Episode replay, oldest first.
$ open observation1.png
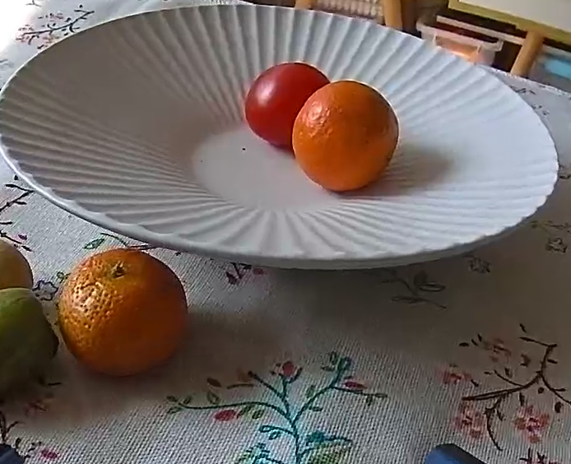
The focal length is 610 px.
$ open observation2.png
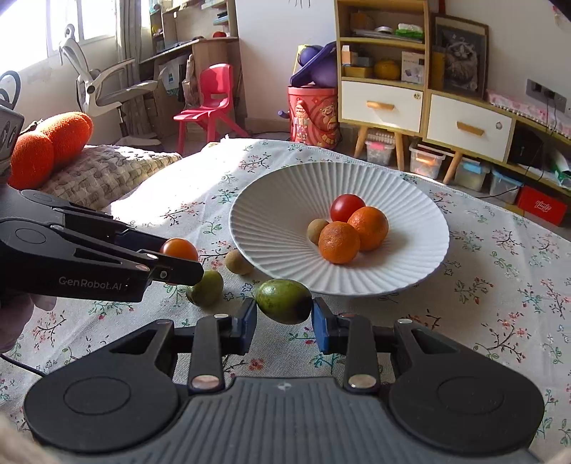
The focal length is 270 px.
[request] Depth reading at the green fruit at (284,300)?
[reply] 0.131 meters
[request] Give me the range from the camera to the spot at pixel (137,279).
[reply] 0.114 meters
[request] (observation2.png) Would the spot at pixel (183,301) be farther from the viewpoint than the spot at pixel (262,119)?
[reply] No
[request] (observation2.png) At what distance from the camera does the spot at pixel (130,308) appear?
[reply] 0.215 meters
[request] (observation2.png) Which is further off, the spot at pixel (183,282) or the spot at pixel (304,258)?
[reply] The spot at pixel (304,258)
